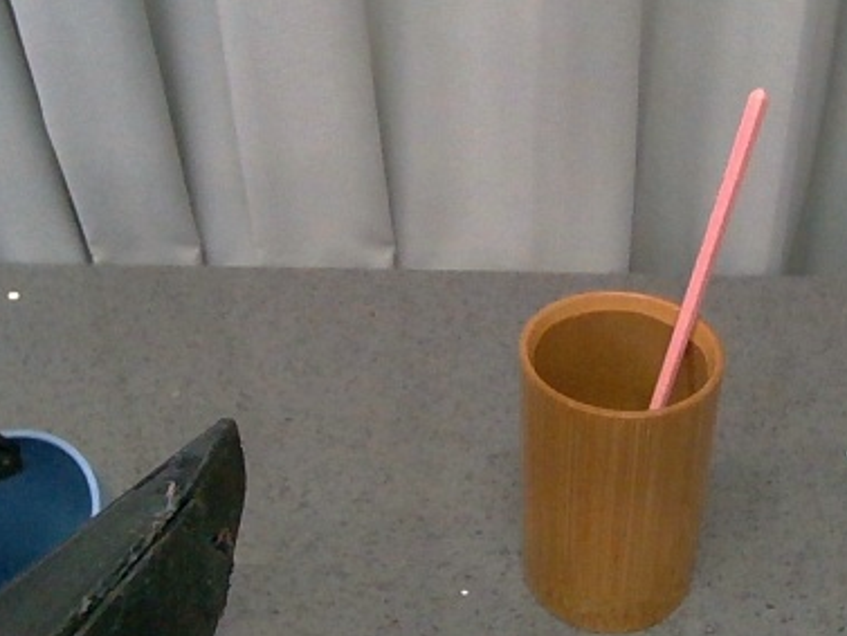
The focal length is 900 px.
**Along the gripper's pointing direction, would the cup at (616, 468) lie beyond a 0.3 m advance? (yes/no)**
no

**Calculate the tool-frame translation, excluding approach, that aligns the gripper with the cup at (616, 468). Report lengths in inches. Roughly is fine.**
Shift 1 in to the right and 7 in down.

